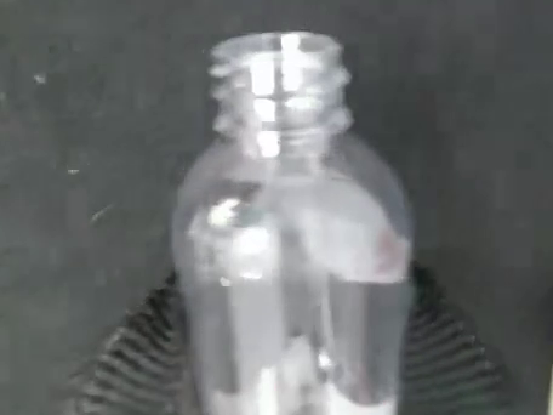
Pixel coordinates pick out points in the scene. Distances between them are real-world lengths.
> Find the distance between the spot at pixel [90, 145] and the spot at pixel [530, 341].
125 mm.
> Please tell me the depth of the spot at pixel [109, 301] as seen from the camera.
146 mm.
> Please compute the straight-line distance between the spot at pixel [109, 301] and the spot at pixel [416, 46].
98 mm.
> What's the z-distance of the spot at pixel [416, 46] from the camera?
119 mm.
